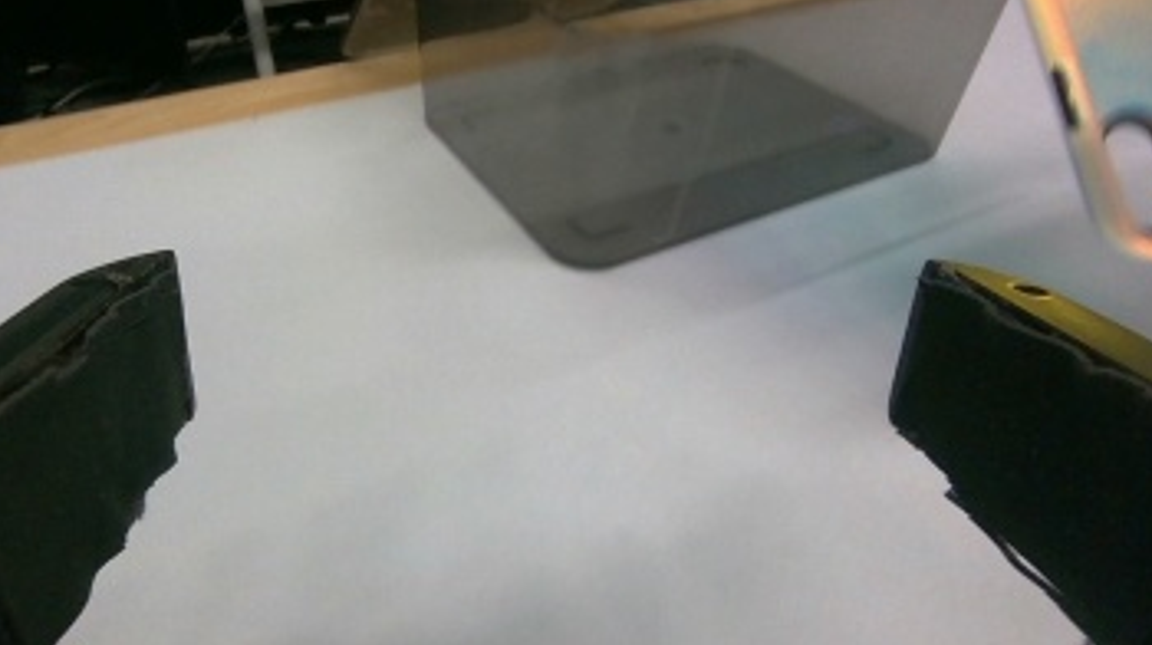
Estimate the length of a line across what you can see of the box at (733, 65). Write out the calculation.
Actual size: about 25.7 cm
Edge pixels: (426, 97), (986, 39)
Size in the image = sqrt((986 - 426)^2 + (97 - 39)^2) = 563 px
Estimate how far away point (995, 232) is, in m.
0.31
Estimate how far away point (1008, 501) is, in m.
0.07
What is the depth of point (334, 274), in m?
0.29
